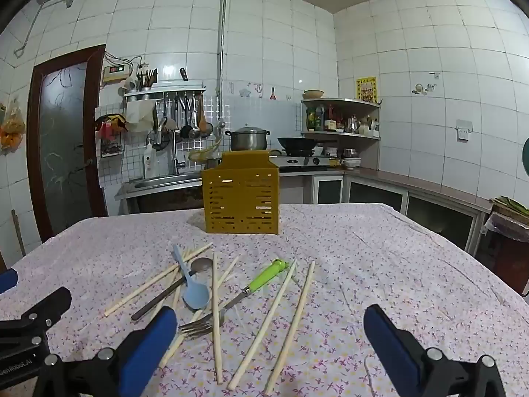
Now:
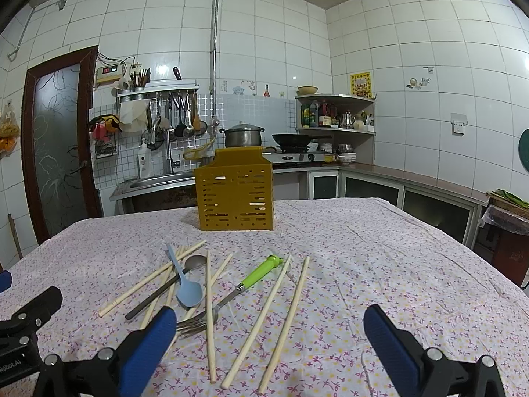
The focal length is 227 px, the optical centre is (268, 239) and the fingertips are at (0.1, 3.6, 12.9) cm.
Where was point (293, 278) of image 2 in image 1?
[299, 282]
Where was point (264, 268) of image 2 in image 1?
[270, 271]
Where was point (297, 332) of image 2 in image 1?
[303, 336]
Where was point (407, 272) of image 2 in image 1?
[411, 278]
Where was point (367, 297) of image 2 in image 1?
[371, 303]
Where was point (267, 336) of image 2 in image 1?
[273, 339]
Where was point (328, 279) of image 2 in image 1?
[333, 284]
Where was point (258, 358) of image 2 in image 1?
[264, 361]
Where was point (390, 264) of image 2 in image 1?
[394, 270]
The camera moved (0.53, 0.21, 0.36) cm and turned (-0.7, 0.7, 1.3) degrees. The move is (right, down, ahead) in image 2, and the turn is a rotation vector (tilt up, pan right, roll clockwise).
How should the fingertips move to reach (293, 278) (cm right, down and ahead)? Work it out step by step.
Same point in image 1: (299, 282)
Lens distortion: small
Without the rotation = (299, 282) rotated by (0.7, -0.7, -1.3) degrees = (297, 278)
Disparity in x = 297 − 293 = 4 px, too small to triangulate
Estimated depth ≈ 28.5 cm
Right of the camera = (x − centre x) × depth ÷ focal length = (293 − 268) × 28.5 ÷ 227 = 3.1 cm
Down from the camera = (y − centre y) × depth ÷ focal length = (278 − 239) × 28.5 ÷ 227 = 4.9 cm
From the fingertips = (right, down, depth) − fingertips = (3.1, 4.9, 28.5) − (0.1, 3.6, 12.9) = (3.0, 1.3, 15.6) cm
Between the fingers? no
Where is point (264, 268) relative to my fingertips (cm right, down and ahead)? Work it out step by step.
Same point in image 1: (270, 271)
Lens distortion: small
Without the rotation = (270, 271) rotated by (0.7, -0.7, -1.3) degrees = (268, 268)
Disparity in x = 268 − 264 = 4 px, too small to triangulate
Estimated depth ≈ 30.0 cm
Right of the camera ≈ -0.6 cm
Down from the camera ≈ 3.7 cm
From the fingertips = (right, down, depth) − fingertips = (-0.6, 3.7, 30.0) − (0.1, 3.6, 12.9) = (-0.7, 0.1, 17.1) cm
Between the fingers? no
